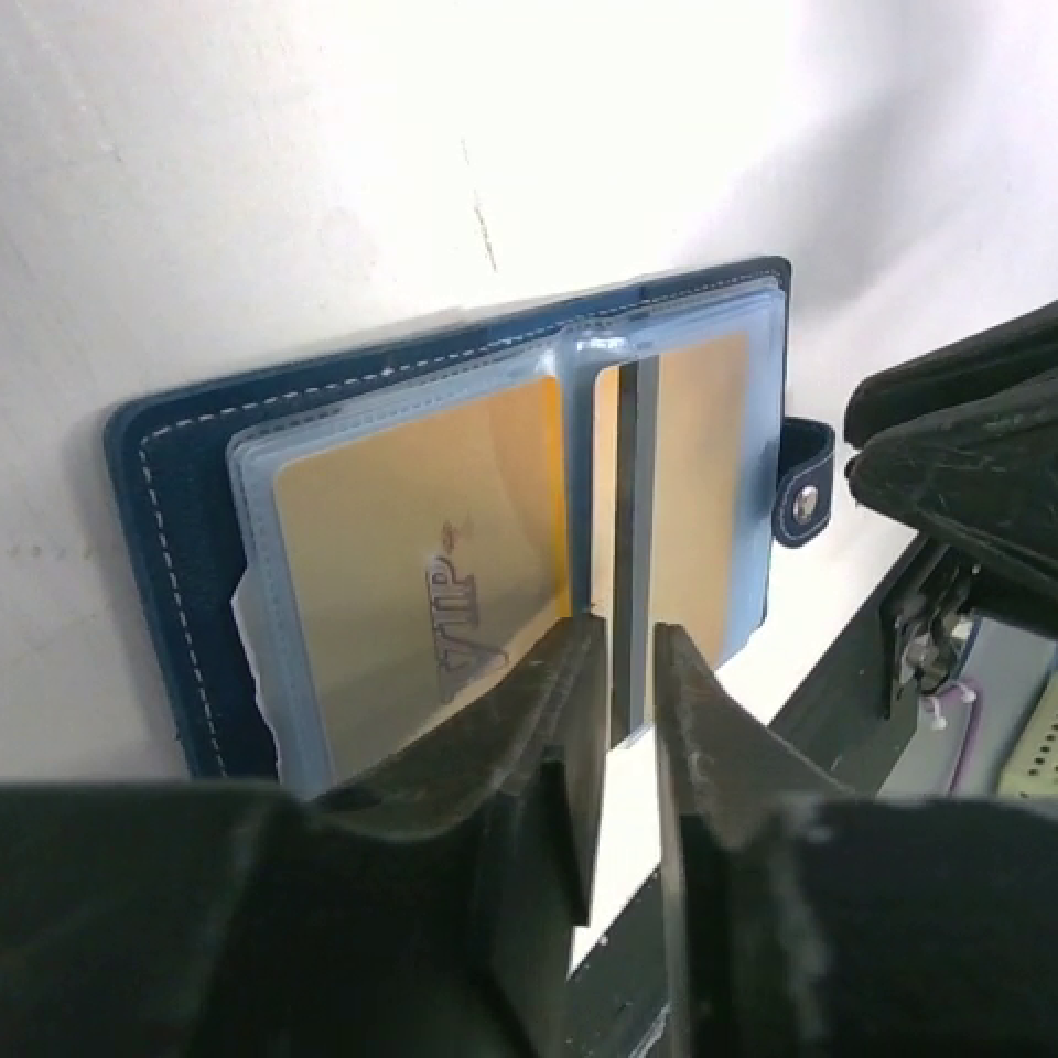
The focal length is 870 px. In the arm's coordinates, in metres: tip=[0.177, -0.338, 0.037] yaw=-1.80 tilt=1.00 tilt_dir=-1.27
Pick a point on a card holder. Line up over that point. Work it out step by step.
Card holder: pixel (166, 441)
Going straight down, the gripper lands at: (535, 592)
Offset right in the picture ≈ -0.056 m
Offset up in the picture ≈ 0.045 m
Picture right, in the arm's axes = (cos(yaw), sin(yaw)) = (cos(-1.80), sin(-1.80)) = (-0.227, -0.974)
Picture up, in the arm's axes = (-sin(yaw), cos(yaw)) = (0.974, -0.227)
Move = offset right × picture right + offset up × picture up = -0.056 × (-0.227, -0.974) + 0.045 × (0.974, -0.227) = (0.057, 0.044) m
New position = tip + move = (0.177, -0.338) + (0.057, 0.044) = (0.234, -0.294) m
Distance to move = √(0.057² + 0.044²) = 0.072 m
Lined up already (within 0.02 m)? 0.072 ≥ 0.02, so no
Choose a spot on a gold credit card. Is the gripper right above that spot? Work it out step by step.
Gold credit card: pixel (419, 527)
Going straight down, the gripper lands at: (535, 592)
Offset right in the picture ≈ -0.022 m
Offset up in the picture ≈ 0.021 m
Picture right, in the arm's axes = (cos(yaw), sin(yaw)) = (cos(-1.80), sin(-1.80)) = (-0.227, -0.974)
Picture up, in the arm's axes = (-sin(yaw), cos(yaw)) = (0.974, -0.227)
Move = offset right × picture right + offset up × picture up = -0.022 × (-0.227, -0.974) + 0.021 × (0.974, -0.227) = (0.025, 0.017) m
New position = tip + move = (0.177, -0.338) + (0.025, 0.017) = (0.202, -0.321) m
Distance to move = √(0.025² + 0.017²) = 0.030 m
Lined up (within 0.02 m)? 0.030 ≥ 0.02, so no
